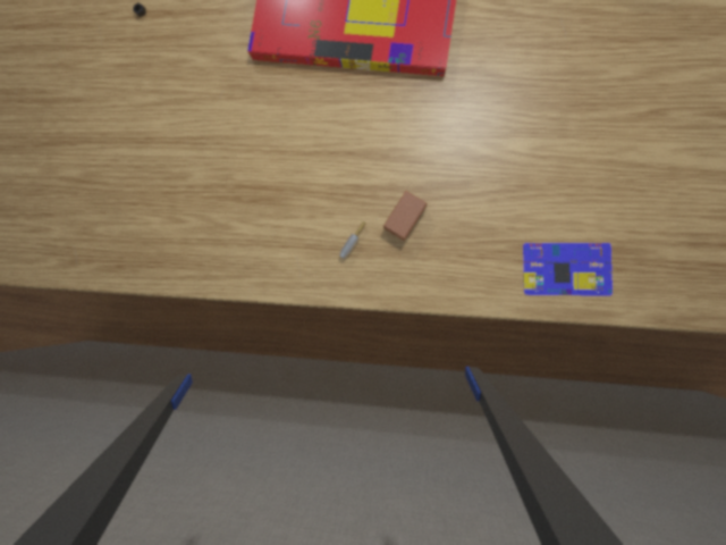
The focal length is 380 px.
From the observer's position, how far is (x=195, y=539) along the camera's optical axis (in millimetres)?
265

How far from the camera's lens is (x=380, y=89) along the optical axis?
0.426m

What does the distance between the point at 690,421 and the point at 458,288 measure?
1.857 ft

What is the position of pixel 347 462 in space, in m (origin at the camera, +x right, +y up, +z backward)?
(-0.016, -0.201, -0.403)

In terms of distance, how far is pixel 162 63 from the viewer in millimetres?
458

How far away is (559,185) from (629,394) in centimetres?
67.7

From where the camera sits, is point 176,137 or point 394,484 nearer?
point 394,484

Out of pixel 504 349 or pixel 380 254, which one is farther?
pixel 504 349

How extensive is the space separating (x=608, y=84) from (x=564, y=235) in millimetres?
167

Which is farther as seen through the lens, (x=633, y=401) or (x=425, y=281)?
(x=633, y=401)

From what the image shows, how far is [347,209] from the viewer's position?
420 millimetres

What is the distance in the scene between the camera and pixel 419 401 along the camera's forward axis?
667mm

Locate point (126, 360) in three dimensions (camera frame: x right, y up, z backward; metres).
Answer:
(-0.535, -0.199, -0.860)

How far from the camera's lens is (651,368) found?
3.079 feet

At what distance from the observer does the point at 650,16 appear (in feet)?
1.312

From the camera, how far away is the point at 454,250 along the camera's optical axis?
40.5cm

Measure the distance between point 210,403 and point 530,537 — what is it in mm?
461
